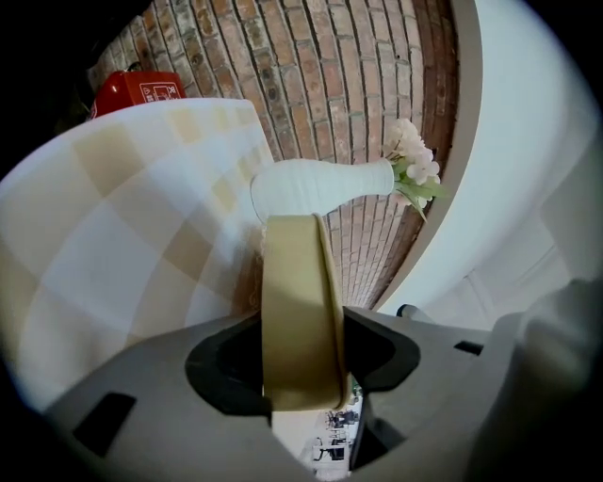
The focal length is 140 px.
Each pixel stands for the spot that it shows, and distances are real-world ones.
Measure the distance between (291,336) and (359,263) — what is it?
1.032m

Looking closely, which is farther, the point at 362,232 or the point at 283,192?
the point at 362,232

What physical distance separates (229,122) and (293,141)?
32.6cm

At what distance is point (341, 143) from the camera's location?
16.70 inches

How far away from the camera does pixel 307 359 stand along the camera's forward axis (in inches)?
2.63

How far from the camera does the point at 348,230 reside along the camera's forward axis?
742mm

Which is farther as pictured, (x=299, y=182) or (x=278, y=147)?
(x=278, y=147)

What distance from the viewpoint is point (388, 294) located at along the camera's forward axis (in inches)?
52.40

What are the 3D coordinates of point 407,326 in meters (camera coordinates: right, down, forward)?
(0.050, 0.041, 0.053)

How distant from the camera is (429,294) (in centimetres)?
152.3

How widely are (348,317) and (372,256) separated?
100.1cm

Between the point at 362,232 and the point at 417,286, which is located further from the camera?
the point at 417,286

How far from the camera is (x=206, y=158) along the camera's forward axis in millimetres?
104

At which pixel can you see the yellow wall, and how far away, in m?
[300, 302], 0.084 m

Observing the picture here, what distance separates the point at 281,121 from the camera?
36.5 centimetres

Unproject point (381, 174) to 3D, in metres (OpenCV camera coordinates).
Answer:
(0.113, -0.095, 0.178)

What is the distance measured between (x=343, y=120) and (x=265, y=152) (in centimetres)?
29.5

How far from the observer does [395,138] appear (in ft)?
0.536
